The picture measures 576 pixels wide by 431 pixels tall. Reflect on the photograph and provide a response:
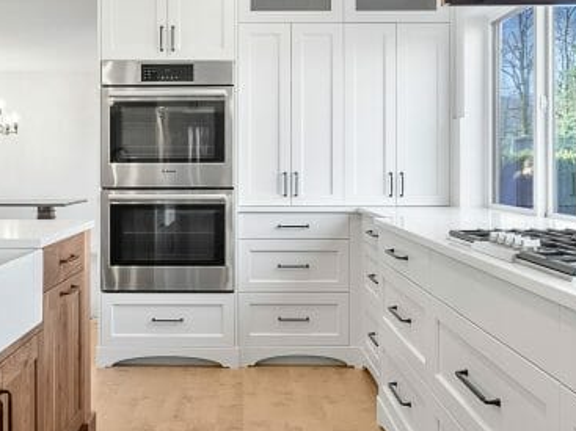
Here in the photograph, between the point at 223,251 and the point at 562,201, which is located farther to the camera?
the point at 223,251

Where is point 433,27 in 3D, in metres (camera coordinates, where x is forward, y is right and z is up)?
(4.47, 0.83, 1.10)

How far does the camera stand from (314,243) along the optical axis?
4.38 m

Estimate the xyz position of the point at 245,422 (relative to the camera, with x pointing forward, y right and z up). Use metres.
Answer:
(3.37, -0.20, -0.92)

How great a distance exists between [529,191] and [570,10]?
916 millimetres

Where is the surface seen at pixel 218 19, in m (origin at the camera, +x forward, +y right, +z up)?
(4.21, -0.40, 1.11)

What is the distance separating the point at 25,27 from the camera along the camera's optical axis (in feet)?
22.4

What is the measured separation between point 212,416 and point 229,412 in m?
0.09

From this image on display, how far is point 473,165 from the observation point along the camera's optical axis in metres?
4.42

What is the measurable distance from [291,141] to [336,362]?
132 cm

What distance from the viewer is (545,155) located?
3656mm

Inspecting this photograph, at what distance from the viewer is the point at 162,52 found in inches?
165

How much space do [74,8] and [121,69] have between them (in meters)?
2.28

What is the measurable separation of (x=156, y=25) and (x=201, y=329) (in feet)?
5.74

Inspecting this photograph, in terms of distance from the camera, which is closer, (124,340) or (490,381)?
(490,381)

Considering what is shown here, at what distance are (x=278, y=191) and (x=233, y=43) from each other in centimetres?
89

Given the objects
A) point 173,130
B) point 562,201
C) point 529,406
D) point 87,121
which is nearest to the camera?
point 529,406

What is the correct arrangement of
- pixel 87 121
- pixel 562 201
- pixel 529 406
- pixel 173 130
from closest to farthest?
pixel 529 406 < pixel 562 201 < pixel 173 130 < pixel 87 121

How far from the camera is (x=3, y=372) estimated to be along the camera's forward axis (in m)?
1.92

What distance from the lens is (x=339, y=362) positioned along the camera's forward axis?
4447mm

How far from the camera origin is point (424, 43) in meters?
4.47

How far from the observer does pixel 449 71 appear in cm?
448

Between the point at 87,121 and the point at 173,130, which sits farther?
the point at 87,121
